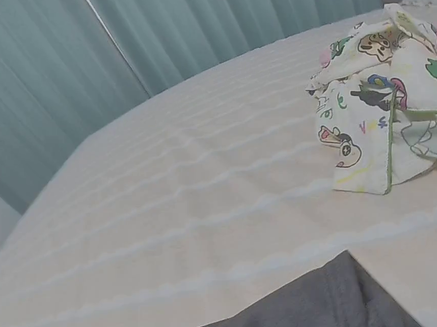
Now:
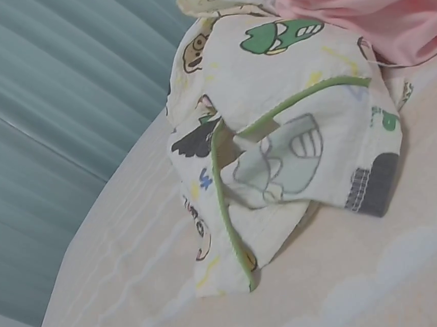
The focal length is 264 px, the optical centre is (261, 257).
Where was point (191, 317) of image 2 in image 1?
[326, 198]
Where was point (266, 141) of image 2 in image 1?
[433, 123]
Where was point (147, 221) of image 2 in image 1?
[253, 134]
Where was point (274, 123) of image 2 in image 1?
[434, 116]
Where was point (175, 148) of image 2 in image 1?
[355, 94]
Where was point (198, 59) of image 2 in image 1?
[370, 47]
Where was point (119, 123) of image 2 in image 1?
[188, 50]
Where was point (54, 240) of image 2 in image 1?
[71, 128]
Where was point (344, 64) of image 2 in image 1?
out of view
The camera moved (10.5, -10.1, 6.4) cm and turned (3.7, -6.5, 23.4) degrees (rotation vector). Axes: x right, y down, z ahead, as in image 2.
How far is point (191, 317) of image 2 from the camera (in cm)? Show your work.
Same point in image 1: (326, 198)
Lens distortion: small
With the camera's turn undone = (326, 198) rotated by (-3.7, 6.5, -23.4) degrees = (330, 187)
Parallax in x = 330 - 191 = 139 px
Pixels from centre = 330 - 261 = 69 px
Depth = (focal length * move right - pixels from centre * move ahead) / parallax = (264 * 10.5 - 69 * 6.4) / 139 = (2772 - 441.6) / 139 = 2330.4 / 139 = 16.8 cm
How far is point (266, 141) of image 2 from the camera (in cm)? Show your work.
Same point in image 1: (433, 123)
Lens distortion: too large to triangulate
Estimated depth ~ 11.5 cm
